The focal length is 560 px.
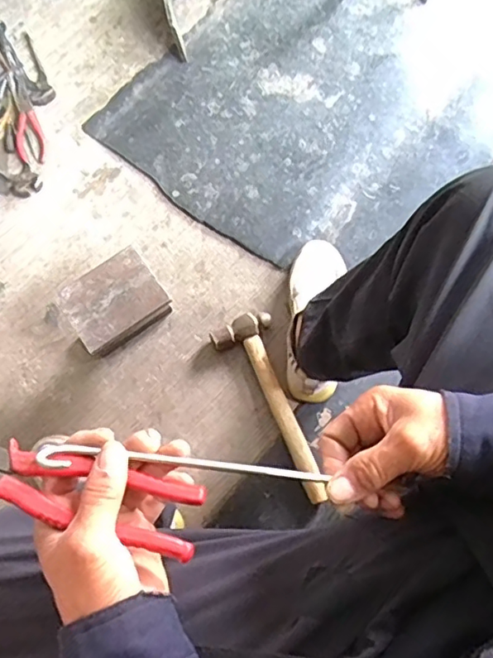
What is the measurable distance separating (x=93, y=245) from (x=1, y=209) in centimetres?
16.3

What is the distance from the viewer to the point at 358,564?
15.16 inches

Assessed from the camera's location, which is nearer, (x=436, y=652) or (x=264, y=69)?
(x=436, y=652)

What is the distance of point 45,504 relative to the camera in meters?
0.34

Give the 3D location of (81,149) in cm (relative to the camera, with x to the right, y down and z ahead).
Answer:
(-28.5, -30.9, 96.7)

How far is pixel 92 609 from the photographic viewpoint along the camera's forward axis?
0.31 meters

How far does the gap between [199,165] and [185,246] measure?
0.471 ft

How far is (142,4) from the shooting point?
1.01 m

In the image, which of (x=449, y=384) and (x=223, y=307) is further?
(x=223, y=307)

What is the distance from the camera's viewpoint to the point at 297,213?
0.95m

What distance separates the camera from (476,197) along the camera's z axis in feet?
1.60

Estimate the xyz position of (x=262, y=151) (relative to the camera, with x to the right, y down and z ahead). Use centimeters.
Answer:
(2.8, -30.6, 96.8)

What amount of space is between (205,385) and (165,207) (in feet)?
1.02

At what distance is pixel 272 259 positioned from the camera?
0.95 metres

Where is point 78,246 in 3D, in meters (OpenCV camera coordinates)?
(-0.283, -0.139, 0.941)

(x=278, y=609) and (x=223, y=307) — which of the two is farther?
(x=223, y=307)

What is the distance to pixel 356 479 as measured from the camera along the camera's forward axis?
1.162 ft

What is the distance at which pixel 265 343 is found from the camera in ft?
3.05

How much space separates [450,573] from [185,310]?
646 millimetres

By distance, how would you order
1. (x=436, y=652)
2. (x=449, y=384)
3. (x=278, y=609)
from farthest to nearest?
(x=449, y=384) > (x=278, y=609) > (x=436, y=652)

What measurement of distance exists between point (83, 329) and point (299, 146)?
0.48 meters

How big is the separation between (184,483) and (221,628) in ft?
0.33

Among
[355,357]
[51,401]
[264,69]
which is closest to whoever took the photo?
[355,357]
